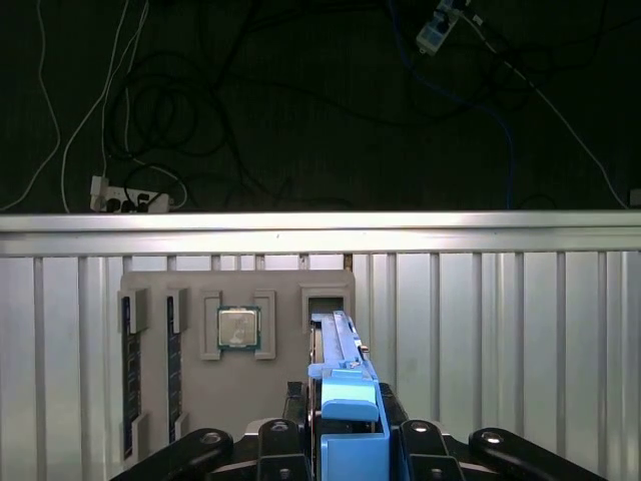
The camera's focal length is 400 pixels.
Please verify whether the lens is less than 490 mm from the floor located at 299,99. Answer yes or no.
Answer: No.
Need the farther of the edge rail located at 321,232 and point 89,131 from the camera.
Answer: That would be point 89,131.
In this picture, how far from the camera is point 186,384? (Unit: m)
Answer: Close to 0.344 m.
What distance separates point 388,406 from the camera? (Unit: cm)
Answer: About 12.3 cm.
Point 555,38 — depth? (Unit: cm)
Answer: I'd say 117.5 cm.
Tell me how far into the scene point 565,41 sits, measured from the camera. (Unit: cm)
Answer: I'd estimate 117.7 cm.
